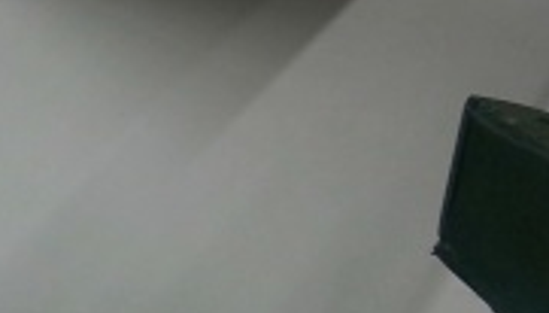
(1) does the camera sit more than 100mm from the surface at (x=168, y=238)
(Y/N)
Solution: Y.
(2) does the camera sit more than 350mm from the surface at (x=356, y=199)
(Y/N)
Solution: N.
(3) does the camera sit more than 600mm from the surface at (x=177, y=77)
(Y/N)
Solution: N.
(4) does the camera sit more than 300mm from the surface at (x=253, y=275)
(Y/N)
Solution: N.
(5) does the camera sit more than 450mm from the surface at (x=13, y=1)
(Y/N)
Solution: N.
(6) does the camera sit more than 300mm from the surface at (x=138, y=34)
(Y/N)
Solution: N.
